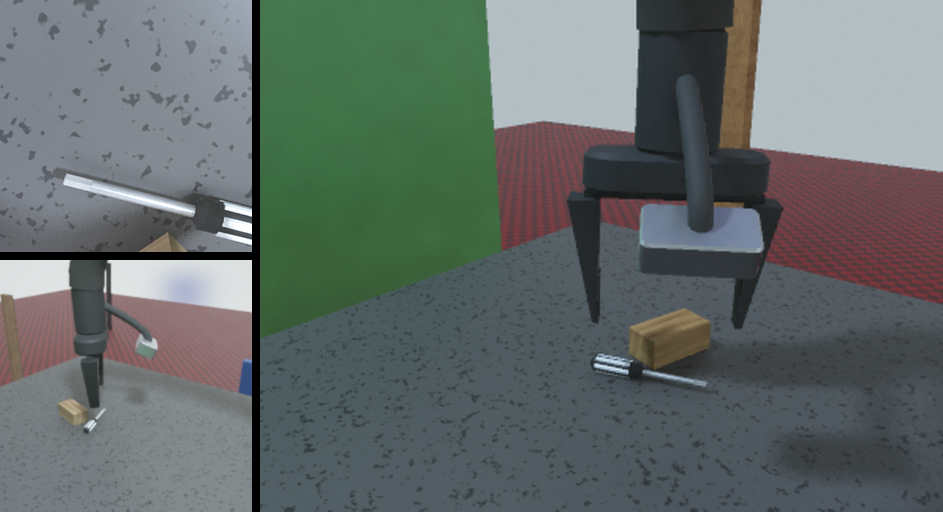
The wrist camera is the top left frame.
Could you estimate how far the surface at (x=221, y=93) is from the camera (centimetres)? 14.4 centimetres
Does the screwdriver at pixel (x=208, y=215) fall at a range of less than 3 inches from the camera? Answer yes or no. no
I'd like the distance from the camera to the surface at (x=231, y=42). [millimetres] 137 millimetres
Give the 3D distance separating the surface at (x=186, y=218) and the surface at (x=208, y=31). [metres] 0.074 metres
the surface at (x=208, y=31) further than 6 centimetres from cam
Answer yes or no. yes
